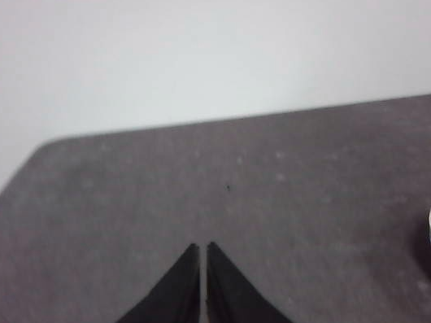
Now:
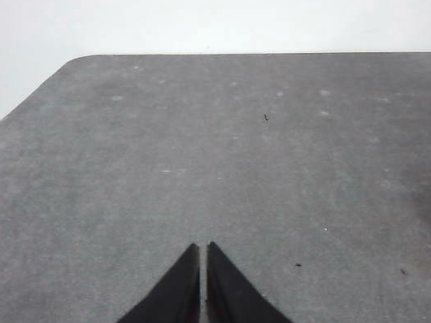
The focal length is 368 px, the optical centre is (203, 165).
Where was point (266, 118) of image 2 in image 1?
[228, 188]
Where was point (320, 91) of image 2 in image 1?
[276, 154]
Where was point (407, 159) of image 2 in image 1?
[356, 216]
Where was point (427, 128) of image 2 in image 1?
[372, 182]
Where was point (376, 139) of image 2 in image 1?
[328, 199]
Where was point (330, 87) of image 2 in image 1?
[284, 149]
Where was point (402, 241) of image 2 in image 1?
[357, 303]
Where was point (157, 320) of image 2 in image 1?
on the gripper
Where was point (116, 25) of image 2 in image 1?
[81, 110]
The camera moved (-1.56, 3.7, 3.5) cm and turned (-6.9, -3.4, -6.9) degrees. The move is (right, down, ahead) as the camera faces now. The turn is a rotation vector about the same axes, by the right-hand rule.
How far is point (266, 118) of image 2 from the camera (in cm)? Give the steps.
Match in image 1: (228, 188)
Lens distortion: small
Corrected for the turn = (228, 188) rotated by (6.9, 3.4, 6.9) degrees = (250, 148)
Parallax in y = 148 - 118 = 30 px
Pixels from centre = 148 - 165 = -17 px
Depth = (focal length × move down - pixels from centre × move ahead) / parallax = (368 × 3.7 - (-17) × 3.5) / 30 = (1361.6 - (-59.5)) / 30 = 1421.1 / 30 = 47.4 cm
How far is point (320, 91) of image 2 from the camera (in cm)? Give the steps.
Match in image 1: (276, 154)
Lens distortion: small
Corrected for the turn = (276, 154) rotated by (6.9, 3.4, 6.9) degrees = (303, 119)
Parallax in y = 119 - 91 = 28 px
Pixels from centre = 119 - 165 = -46 px
Depth = (focal length × move down - pixels from centre × move ahead) / parallax = (368 × 3.7 - (-46) × 3.5) / 28 = (1361.6 - (-161)) / 28 = 1522.6 / 28 = 54.4 cm
